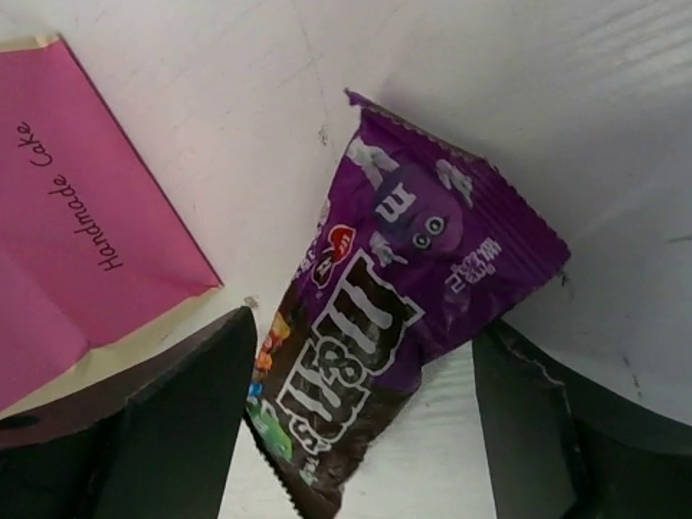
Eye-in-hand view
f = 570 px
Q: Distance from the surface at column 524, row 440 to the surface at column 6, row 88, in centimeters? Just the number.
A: 19.3
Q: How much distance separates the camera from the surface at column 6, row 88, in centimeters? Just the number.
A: 19.3
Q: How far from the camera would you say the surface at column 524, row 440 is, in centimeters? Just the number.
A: 9.8
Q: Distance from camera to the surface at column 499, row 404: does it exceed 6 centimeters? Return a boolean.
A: true
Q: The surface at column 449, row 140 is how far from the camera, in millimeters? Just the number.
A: 131
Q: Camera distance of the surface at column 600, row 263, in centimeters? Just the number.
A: 12.0
